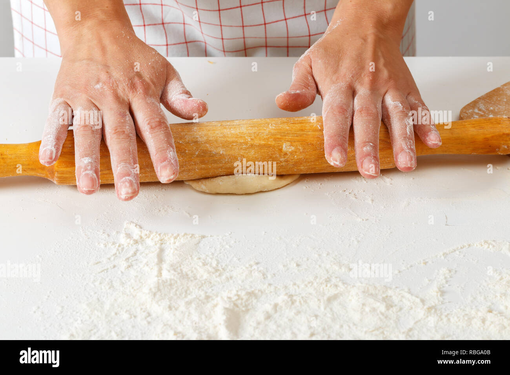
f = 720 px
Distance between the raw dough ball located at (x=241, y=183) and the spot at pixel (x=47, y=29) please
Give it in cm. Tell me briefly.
It comes to 30.5 centimeters.
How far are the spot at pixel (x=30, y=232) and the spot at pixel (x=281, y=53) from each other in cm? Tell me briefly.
Approximately 32.8 centimeters.
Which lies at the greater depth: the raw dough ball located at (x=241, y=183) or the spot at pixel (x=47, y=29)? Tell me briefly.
The farther one is the spot at pixel (x=47, y=29).
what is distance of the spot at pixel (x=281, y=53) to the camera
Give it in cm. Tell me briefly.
Roughly 71.1 centimeters.
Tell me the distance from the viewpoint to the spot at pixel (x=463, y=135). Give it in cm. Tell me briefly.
Roughly 54.7 centimeters from the viewpoint.
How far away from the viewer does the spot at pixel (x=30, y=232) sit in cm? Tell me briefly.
48.9 centimeters from the camera.
